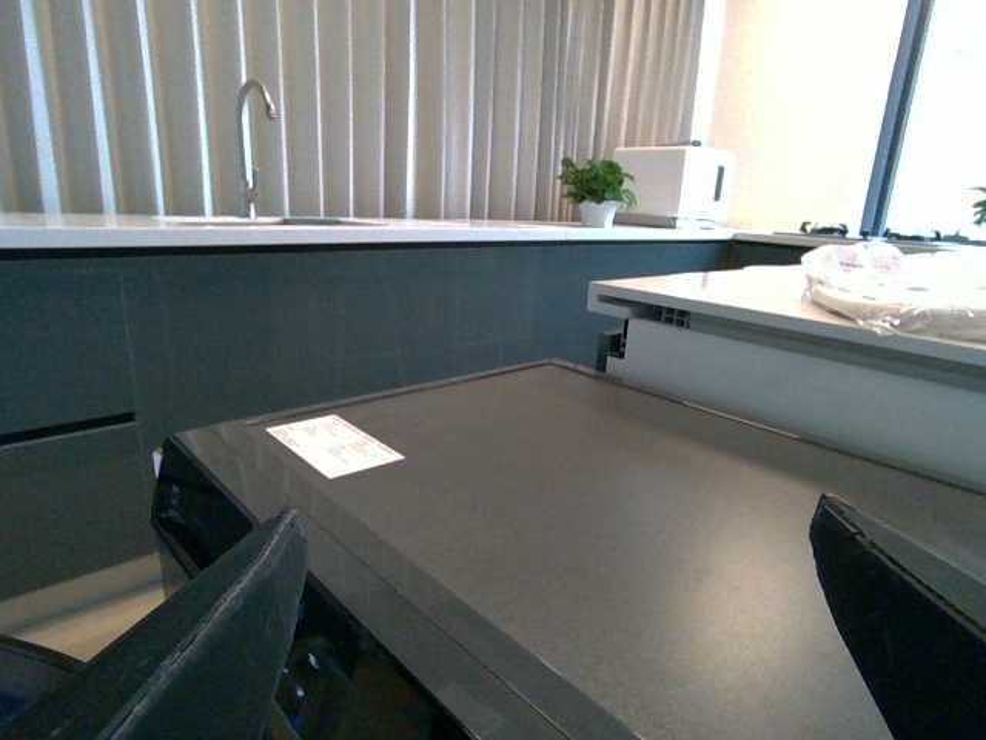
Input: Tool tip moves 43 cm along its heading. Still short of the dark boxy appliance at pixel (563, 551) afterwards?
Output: no
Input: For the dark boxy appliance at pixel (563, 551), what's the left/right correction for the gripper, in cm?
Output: 3.7 cm to the right
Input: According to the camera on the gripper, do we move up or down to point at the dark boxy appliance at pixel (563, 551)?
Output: down
